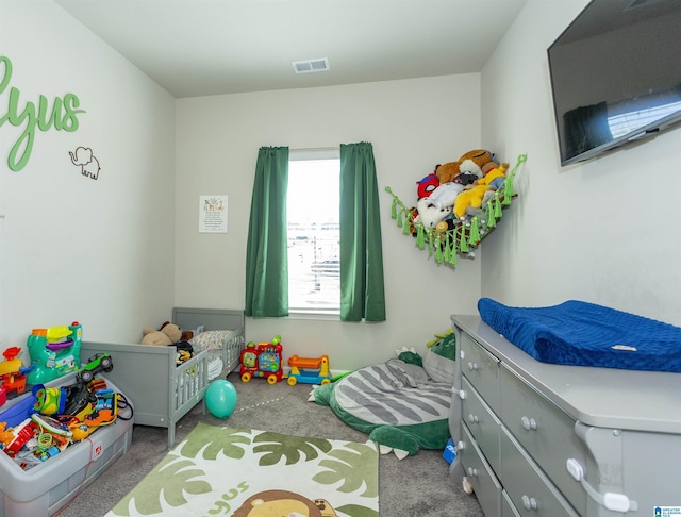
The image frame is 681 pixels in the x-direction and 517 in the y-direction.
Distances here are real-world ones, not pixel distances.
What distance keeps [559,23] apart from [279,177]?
7.11 ft

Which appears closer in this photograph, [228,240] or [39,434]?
[39,434]

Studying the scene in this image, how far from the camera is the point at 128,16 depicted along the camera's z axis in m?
2.03

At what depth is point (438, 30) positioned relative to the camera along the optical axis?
85.9 inches

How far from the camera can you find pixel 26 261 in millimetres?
1768

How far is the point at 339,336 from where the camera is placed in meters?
2.94

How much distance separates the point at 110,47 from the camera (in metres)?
2.33

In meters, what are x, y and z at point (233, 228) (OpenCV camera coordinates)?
(-1.04, -0.29, 3.08)

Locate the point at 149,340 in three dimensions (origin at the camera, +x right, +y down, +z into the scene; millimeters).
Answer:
(-1507, 651, 2508)

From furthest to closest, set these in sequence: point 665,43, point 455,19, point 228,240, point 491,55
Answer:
point 228,240
point 491,55
point 455,19
point 665,43

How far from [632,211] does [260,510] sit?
6.32ft

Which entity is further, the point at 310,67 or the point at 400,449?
the point at 310,67

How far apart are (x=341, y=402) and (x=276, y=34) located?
2.61 metres

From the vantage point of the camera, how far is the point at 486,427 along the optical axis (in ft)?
4.03

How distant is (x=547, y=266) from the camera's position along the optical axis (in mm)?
1696

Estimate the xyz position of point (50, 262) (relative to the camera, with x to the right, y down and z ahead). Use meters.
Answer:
(-1.74, 0.02, 1.91)

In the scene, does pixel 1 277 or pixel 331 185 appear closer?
pixel 1 277

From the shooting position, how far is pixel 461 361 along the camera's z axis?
1.56 m

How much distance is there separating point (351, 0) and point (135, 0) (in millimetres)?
1287

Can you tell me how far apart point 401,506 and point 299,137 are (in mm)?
2802

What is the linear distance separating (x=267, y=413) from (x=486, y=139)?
2733mm

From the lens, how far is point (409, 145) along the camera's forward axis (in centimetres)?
283

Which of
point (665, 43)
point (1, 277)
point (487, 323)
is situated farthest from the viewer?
point (1, 277)
